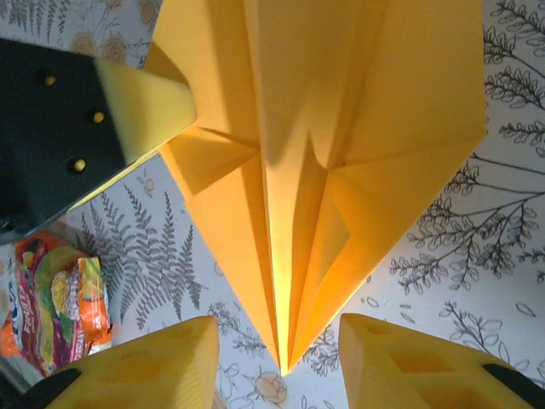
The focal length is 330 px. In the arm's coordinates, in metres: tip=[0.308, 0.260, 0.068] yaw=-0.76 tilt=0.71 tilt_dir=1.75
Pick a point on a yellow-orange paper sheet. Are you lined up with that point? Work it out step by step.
Yellow-orange paper sheet: at (341, 108)
Going straight down, the gripper lands at: (328, 299)
Error right in the image ≈ 0.003 m
Error up in the image ≈ 0.068 m
Image right, in the arm's axes = (cos(yaw), sin(yaw)) = (cos(-0.76), sin(-0.76)) = (0.725, -0.689)
Image up, in the arm's axes = (-sin(yaw), cos(yaw)) = (0.689, 0.725)
Move = error right * image right + error up * image up = 0.003 * (0.725, -0.689) + 0.068 * (0.689, 0.725) = (0.049, 0.047) m
Target = tip + move = (0.308, 0.260) + (0.049, 0.047) = (0.357, 0.307) m
Length of the move = sqrt(0.049^2 + 0.047^2) = 0.068 m
Lined up (within 0.02 m)? 0.068 >= 0.02, so no
